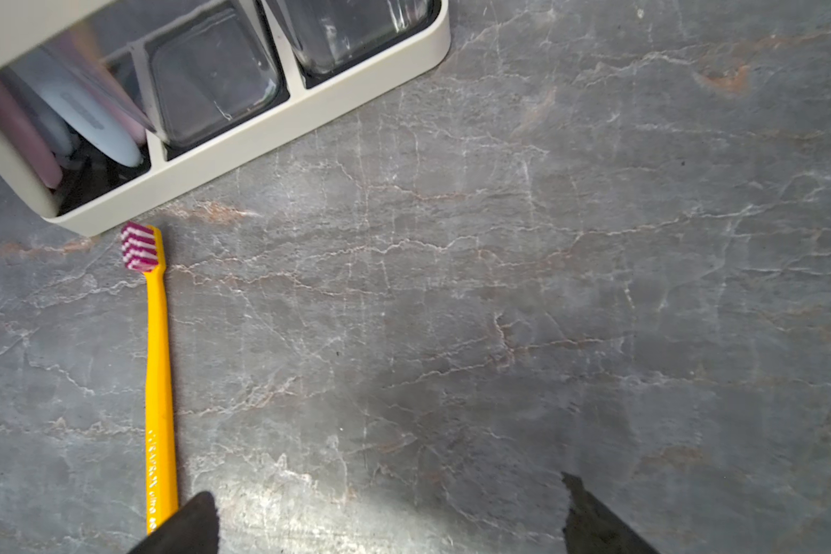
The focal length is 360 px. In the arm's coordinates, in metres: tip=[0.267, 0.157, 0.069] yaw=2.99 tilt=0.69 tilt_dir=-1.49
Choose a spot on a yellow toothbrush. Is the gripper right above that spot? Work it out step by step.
Yellow toothbrush: pixel (160, 361)
Spot straight below the gripper: (416, 469)
Error right in the picture: about -0.124 m
Error up in the picture: about 0.044 m
Picture right, in the arm's axes = (cos(yaw), sin(yaw)) = (cos(2.99), sin(2.99)) = (-0.989, 0.151)
Picture up, in the arm's axes = (-sin(yaw), cos(yaw)) = (-0.151, -0.989)
Move = error right * picture right + error up * picture up = -0.124 * (-0.989, 0.151) + 0.044 * (-0.151, -0.989) = (0.116, -0.062) m
New position = tip + move = (0.267, 0.157) + (0.116, -0.062) = (0.383, 0.095) m
Distance to move = sqrt(0.116^2 + (-0.062)^2) = 0.132 m
Lined up (within 0.02 m)? 0.132 >= 0.02, so no
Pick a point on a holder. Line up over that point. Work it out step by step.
Holder: pixel (263, 139)
Spot straight below the gripper: (416, 469)
Error right in the picture: about -0.074 m
Error up in the picture: about 0.147 m
Picture right, in the arm's axes = (cos(yaw), sin(yaw)) = (cos(2.99), sin(2.99)) = (-0.989, 0.151)
Picture up, in the arm's axes = (-sin(yaw), cos(yaw)) = (-0.151, -0.989)
Move = error right * picture right + error up * picture up = -0.074 * (-0.989, 0.151) + 0.147 * (-0.151, -0.989) = (0.051, -0.157) m
New position = tip + move = (0.267, 0.157) + (0.051, -0.157) = (0.318, 0.000) m
Distance to move = sqrt(0.051^2 + (-0.157)^2) = 0.165 m
Lined up already (within 0.02 m)? 0.165 >= 0.02, so no
